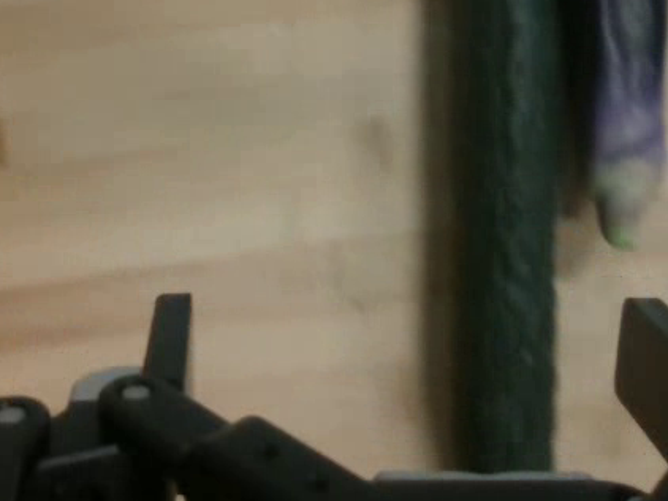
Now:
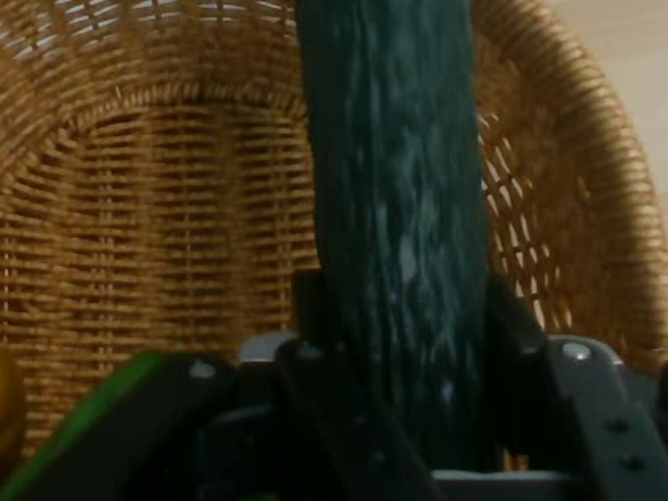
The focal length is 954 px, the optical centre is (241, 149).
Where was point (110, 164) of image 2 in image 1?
out of view
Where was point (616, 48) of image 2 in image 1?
[57, 39]
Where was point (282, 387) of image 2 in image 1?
on the gripper
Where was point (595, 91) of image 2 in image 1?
out of view
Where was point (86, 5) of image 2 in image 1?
out of view
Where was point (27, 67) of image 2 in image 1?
out of view
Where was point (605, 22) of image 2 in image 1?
[53, 17]
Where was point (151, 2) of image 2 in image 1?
out of view
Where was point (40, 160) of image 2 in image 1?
out of view
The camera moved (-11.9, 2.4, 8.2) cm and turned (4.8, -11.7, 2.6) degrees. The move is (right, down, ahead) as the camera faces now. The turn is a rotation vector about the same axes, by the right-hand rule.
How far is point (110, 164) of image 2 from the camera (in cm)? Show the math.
In image 1: out of view, so can't triangulate
Depth ≈ 33.6 cm
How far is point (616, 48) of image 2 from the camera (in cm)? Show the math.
In image 1: (57, 39)
Lens distortion: small
Without the rotation = (57, 39) rotated by (-4.8, 11.7, -2.6) degrees = (252, 125)
Shift in x = 252 - 616 = -364 px
Pixels from centre = 252 - 241 = 11 px
Depth = (focal length × move right - pixels from centre × move ahead) / shift = (954 × (-11.9) - 11 × 8.2) / (-364) = (-11352.6 - 90.2) / (-364) = -11442.8 / (-364) = 31.4 cm
